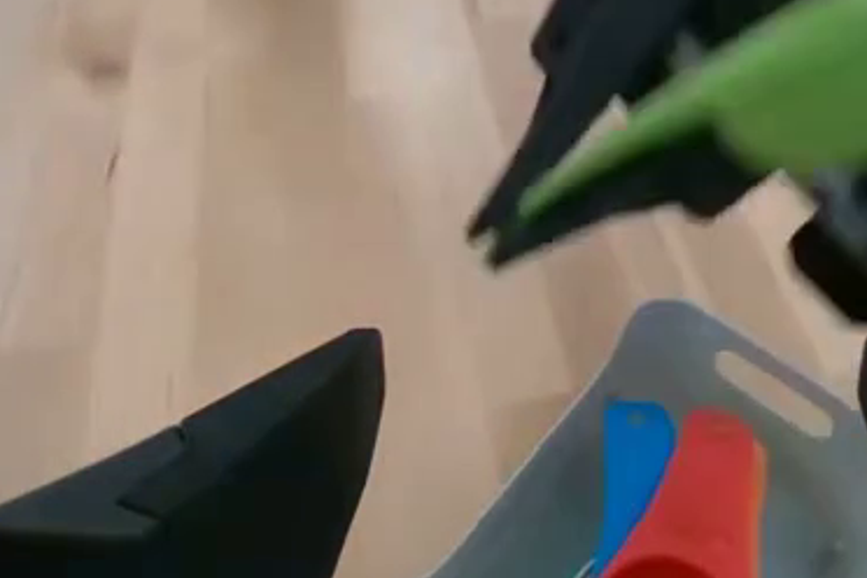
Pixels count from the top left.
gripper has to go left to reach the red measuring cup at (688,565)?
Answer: no
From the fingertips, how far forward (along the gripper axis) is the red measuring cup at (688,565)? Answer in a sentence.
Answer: For the fingertips to be even with the red measuring cup at (688,565), the arm must advance 12.3 cm.
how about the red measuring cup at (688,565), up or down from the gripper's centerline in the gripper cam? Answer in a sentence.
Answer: To line up on the red measuring cup at (688,565), the camera view shows the gripper should go down.
